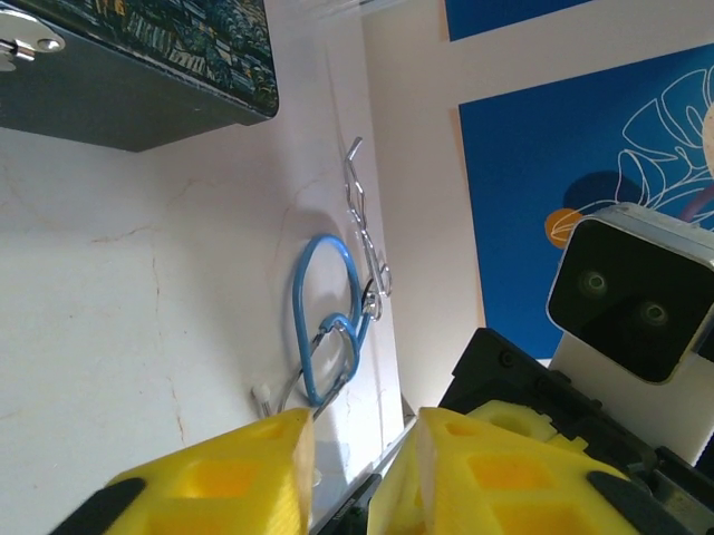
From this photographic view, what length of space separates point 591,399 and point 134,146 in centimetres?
23.9

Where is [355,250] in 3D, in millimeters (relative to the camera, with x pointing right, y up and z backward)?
(-3, 18, -538)

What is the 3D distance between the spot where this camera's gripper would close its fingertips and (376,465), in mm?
467

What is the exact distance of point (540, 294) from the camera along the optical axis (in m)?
0.656

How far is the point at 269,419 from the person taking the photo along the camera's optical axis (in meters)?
0.084

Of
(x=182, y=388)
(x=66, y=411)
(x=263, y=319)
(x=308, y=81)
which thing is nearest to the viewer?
(x=66, y=411)

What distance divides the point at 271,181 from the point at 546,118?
49.7cm

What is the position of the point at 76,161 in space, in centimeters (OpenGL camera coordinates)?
(-13.2, 4.9, -20.3)

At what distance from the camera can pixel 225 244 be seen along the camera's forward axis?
0.301m

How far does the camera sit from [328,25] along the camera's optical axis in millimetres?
553

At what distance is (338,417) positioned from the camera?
1.424 ft

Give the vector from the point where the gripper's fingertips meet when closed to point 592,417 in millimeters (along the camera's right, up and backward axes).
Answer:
(73, -14, -45)

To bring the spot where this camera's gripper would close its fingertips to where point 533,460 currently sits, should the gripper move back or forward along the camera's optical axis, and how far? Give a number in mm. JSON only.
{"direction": "back", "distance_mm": 25}

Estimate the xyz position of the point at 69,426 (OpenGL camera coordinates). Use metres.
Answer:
(-0.123, -0.069, -0.185)

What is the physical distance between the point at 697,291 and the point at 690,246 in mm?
13

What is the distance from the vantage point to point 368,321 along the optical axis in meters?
0.518

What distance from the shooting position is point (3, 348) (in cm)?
16.5

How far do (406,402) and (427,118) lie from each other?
46.9 cm

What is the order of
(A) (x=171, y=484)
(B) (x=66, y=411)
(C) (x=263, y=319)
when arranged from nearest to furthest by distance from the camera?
(A) (x=171, y=484)
(B) (x=66, y=411)
(C) (x=263, y=319)

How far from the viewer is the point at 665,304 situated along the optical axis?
122 millimetres

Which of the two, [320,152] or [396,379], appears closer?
[320,152]

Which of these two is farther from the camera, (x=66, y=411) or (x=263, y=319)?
(x=263, y=319)

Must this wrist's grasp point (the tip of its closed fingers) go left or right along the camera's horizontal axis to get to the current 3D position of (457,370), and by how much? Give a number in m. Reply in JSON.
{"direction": "right", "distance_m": 0.039}

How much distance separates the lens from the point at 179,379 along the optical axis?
24.5 centimetres

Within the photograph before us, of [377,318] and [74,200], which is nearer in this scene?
[74,200]

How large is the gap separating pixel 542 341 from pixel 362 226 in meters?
0.327

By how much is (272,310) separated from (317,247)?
10.8cm
